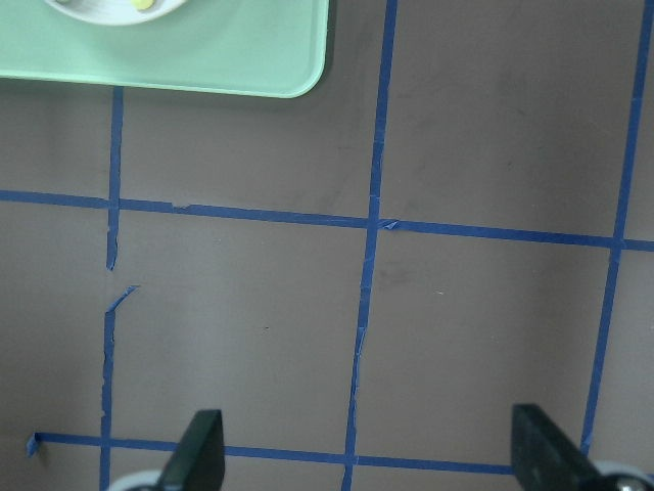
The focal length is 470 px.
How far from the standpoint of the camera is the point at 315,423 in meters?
0.472

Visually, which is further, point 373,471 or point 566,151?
point 373,471

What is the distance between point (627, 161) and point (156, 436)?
0.526m

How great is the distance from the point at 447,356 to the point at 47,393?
1.292ft

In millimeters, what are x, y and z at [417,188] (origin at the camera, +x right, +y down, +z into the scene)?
(83, -55, 444)

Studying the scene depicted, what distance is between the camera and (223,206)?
1.457 feet

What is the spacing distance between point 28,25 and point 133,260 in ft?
0.750

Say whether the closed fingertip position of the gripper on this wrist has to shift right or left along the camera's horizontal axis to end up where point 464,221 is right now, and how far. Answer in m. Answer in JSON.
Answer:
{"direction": "right", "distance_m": 0.116}

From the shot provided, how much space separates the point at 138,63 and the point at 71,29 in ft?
0.218

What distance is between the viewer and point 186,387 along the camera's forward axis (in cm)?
46.6

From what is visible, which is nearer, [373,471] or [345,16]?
[345,16]

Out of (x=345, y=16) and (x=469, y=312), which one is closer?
(x=345, y=16)

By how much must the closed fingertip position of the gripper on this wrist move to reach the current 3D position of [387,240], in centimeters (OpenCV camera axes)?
(4.4, -6.4, 29.0)

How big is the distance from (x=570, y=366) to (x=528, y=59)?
0.972 ft

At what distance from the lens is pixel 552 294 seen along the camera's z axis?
458 millimetres

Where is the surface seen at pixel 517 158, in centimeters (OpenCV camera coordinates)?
(17.6, -8.3, 44.2)

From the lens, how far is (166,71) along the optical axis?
426mm

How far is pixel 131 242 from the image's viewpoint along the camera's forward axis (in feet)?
1.467

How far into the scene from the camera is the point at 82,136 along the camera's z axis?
1.426 feet

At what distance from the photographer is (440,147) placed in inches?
17.31

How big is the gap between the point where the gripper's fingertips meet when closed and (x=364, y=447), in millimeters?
347

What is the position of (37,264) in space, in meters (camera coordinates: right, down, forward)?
(-0.276, 0.016, 0.449)

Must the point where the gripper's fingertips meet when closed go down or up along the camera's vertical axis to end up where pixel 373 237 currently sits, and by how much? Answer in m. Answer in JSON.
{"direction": "up", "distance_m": 0.066}

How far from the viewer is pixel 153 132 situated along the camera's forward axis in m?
0.435

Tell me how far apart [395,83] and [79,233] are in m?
0.326
